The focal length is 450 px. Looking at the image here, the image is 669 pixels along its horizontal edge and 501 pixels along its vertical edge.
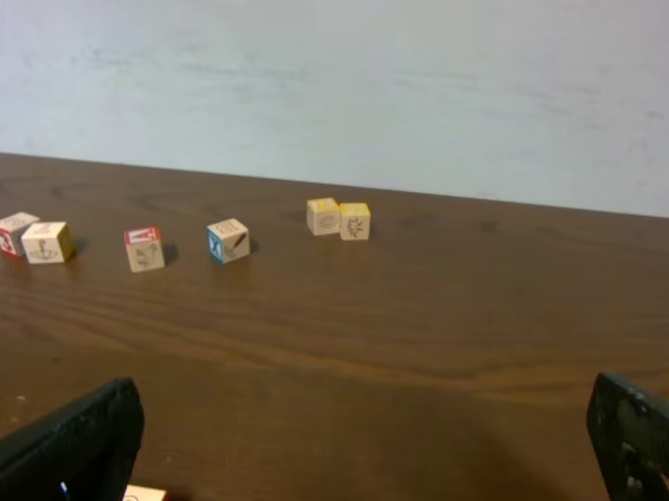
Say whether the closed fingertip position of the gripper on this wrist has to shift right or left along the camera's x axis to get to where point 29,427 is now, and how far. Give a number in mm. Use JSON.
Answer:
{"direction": "left", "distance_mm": 52}

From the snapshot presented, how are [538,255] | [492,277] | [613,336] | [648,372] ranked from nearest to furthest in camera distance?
1. [648,372]
2. [613,336]
3. [492,277]
4. [538,255]

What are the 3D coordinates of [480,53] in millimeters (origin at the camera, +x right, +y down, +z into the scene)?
(163, -221, 496)

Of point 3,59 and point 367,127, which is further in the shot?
point 3,59

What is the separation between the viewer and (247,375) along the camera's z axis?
322 mm

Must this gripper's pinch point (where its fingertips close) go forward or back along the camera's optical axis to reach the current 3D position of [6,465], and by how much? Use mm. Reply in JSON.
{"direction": "back", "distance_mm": 31}

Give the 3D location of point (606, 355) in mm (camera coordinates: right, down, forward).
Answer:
(212, 82, 340)

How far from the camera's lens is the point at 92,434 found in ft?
0.27

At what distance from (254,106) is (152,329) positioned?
326mm

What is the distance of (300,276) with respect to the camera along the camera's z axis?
423 millimetres

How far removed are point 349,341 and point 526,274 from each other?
7.85 inches

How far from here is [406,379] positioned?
0.32m

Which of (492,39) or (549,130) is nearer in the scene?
(492,39)

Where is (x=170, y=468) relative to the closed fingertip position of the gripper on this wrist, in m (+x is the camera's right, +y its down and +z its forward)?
(-0.097, 0.090, 0.166)

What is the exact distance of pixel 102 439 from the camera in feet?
0.28

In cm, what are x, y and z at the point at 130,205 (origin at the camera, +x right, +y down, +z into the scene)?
(-23.8, -5.3, 53.9)

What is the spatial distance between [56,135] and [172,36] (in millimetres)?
238

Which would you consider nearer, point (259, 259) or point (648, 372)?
point (648, 372)

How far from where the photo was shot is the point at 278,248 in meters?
0.47

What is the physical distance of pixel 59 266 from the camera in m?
0.43

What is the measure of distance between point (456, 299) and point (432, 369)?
0.297 feet

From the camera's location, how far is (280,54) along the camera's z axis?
0.54 meters

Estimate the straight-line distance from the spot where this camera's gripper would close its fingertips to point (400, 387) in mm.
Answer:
229

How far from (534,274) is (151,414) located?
13.84 inches

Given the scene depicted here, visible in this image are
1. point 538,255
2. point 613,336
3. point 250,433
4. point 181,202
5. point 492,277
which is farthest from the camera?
point 181,202

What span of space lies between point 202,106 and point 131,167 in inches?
5.67

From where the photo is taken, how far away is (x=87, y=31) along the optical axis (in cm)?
56.5
